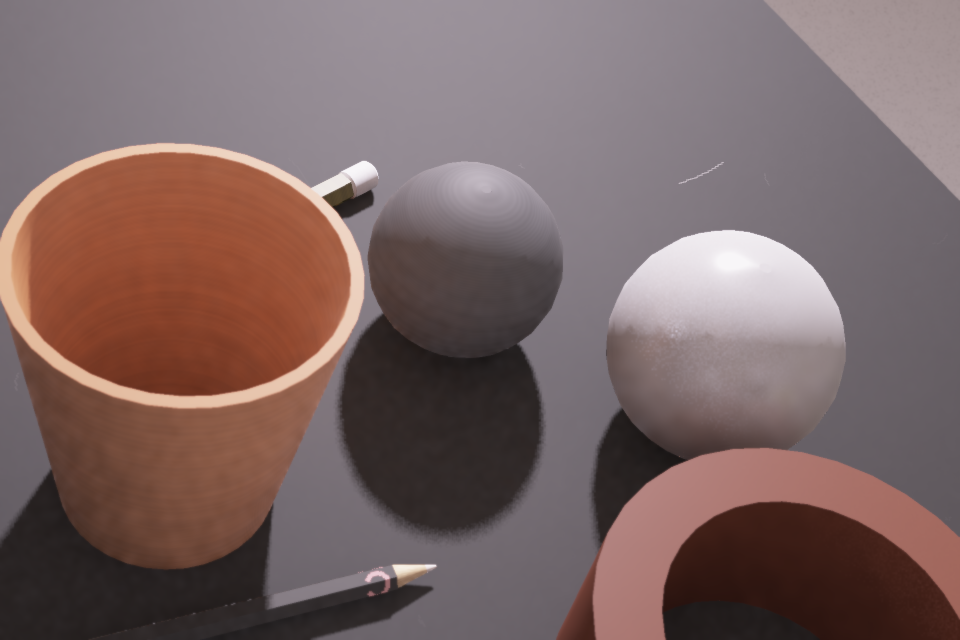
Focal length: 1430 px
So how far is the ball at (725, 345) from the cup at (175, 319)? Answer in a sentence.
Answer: The direct distance between the ball at (725, 345) and the cup at (175, 319) works out to 144 millimeters.
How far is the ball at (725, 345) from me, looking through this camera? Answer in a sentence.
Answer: From the lens, the ball at (725, 345) is about 372 millimeters away.
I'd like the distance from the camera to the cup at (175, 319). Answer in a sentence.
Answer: Looking through the camera, the cup at (175, 319) is about 374 millimeters away.
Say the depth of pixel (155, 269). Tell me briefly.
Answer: Looking through the camera, pixel (155, 269) is about 362 millimeters away.
